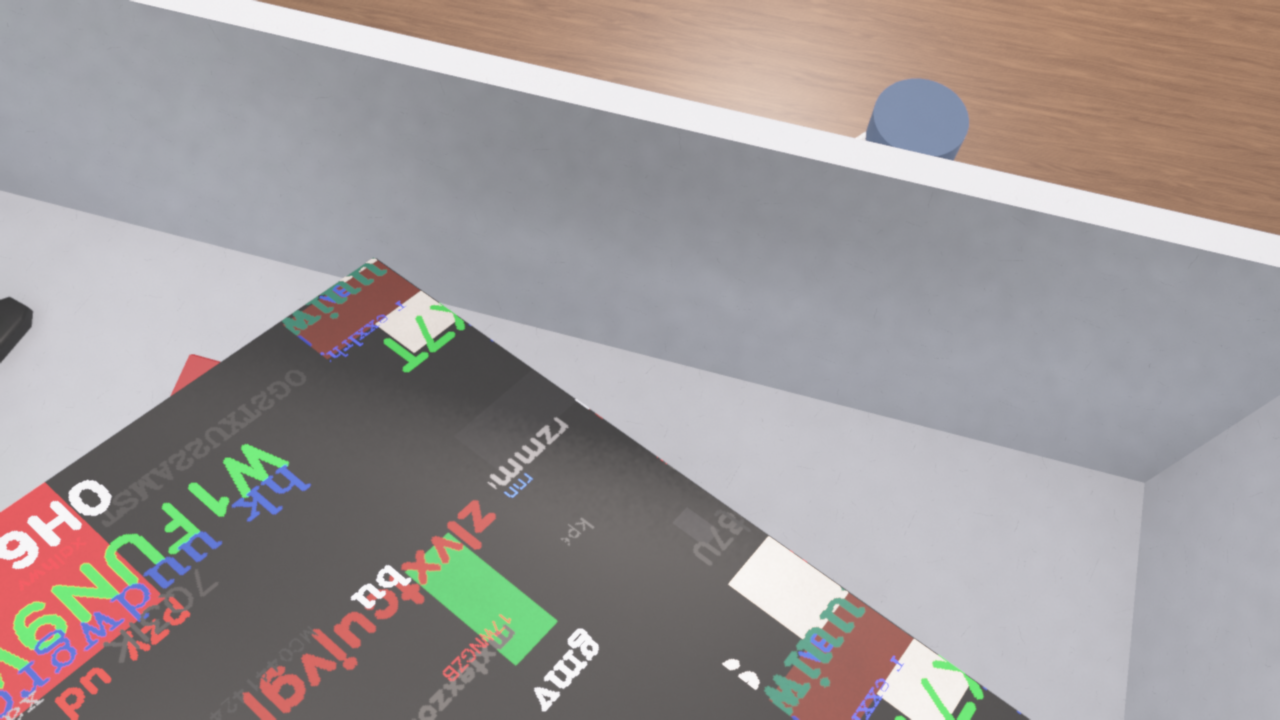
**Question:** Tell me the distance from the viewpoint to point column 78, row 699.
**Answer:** About 24.4 centimeters

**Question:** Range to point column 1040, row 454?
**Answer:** About 43.5 centimeters

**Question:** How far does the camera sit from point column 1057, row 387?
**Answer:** About 37.9 centimeters

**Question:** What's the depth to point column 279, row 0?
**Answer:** About 164.2 centimeters

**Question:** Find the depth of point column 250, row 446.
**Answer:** About 29.2 centimeters

